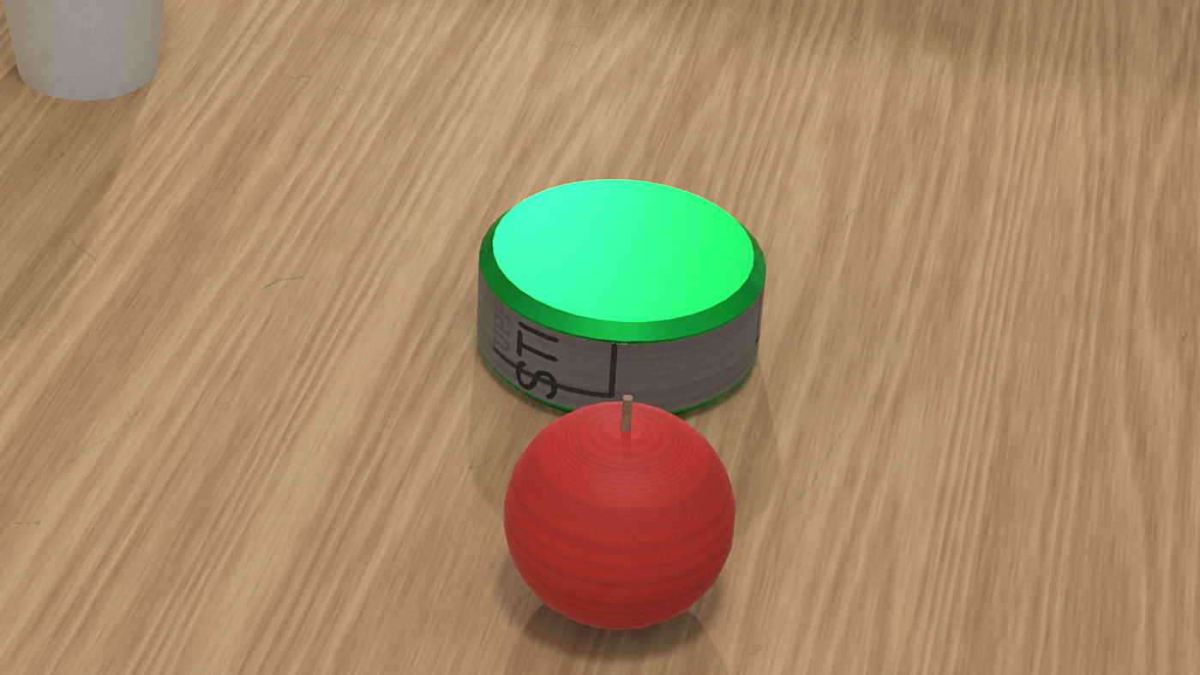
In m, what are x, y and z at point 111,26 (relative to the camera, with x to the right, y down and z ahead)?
(-0.164, -0.104, 0.896)

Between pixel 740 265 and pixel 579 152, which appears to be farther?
pixel 579 152

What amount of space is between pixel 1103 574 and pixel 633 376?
142 millimetres

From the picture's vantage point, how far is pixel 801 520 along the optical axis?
2.438 feet

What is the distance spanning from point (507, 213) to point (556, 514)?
155 millimetres

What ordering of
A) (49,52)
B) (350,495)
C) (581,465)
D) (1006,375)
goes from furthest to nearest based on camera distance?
(49,52) → (1006,375) → (350,495) → (581,465)

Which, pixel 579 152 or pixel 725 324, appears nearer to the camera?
pixel 725 324

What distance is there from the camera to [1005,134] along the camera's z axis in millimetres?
925

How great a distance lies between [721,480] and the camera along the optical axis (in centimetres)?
68.5

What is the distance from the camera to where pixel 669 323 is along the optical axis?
2.490 ft

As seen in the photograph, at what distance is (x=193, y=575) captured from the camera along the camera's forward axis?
71.1 centimetres

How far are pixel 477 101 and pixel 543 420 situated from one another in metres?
0.18

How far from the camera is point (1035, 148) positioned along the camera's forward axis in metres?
0.92

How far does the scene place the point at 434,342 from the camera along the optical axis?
805 mm

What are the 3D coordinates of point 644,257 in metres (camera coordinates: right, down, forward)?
(0.013, -0.023, 0.785)

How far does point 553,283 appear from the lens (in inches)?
30.37
